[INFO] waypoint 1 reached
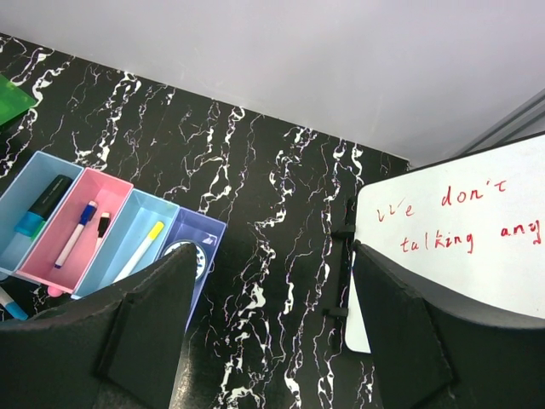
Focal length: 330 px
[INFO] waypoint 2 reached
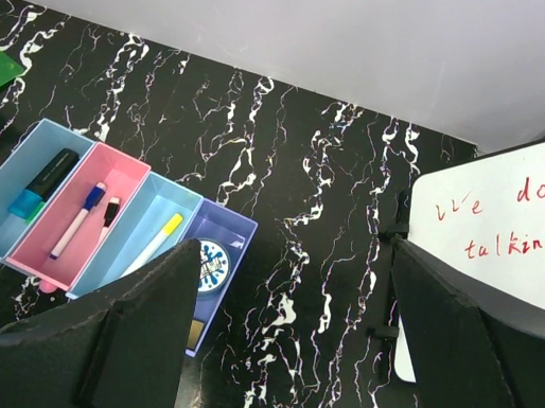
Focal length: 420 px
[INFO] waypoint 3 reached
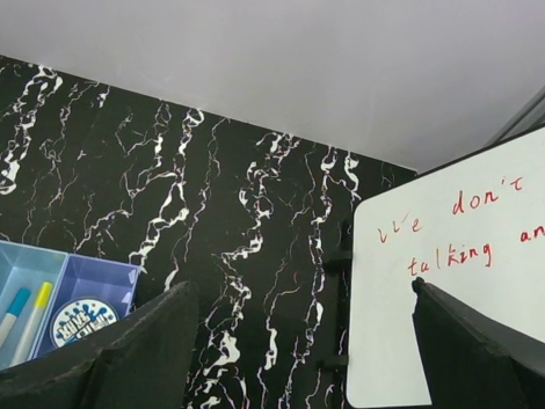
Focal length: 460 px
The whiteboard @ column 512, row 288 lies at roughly 0.434 metres from the camera.
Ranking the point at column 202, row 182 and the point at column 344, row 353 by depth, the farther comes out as the point at column 202, row 182.
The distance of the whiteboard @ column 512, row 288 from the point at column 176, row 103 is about 0.537 metres.
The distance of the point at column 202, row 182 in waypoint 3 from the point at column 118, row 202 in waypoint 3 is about 0.115 metres.
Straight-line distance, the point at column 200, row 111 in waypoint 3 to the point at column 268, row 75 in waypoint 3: 0.137 metres.
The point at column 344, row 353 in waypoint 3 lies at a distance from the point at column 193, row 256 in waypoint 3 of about 0.235 metres.
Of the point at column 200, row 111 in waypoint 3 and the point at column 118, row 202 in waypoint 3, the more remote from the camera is the point at column 200, row 111 in waypoint 3.
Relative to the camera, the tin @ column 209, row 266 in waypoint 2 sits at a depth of 0.482 metres.
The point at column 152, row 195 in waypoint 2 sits 0.561 metres from the camera.
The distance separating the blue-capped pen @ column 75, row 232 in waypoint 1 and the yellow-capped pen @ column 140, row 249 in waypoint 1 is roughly 0.099 metres.
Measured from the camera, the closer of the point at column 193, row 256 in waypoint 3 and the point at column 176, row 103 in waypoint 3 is the point at column 193, row 256 in waypoint 3.
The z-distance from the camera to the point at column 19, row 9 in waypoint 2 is 0.658 metres.
